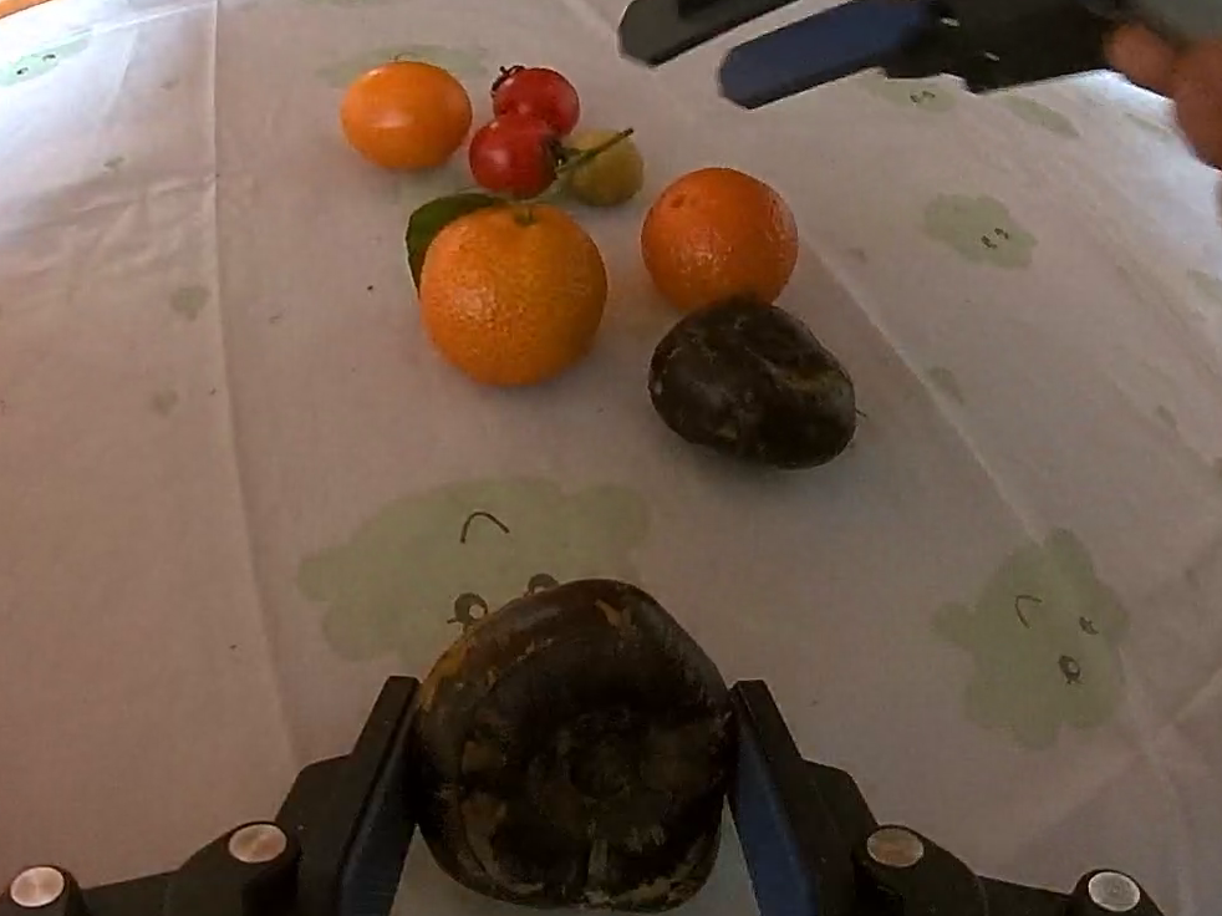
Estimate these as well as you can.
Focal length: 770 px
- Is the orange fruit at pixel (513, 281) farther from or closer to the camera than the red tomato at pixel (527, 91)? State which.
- closer
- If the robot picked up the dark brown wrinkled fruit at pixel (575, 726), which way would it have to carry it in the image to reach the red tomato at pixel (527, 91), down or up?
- up
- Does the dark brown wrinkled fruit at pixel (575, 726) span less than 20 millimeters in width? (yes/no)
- no
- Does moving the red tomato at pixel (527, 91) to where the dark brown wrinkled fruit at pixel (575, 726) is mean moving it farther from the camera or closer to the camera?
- closer
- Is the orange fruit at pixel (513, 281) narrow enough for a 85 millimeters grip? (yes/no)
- yes
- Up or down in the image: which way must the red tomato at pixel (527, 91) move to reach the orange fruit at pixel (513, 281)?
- down
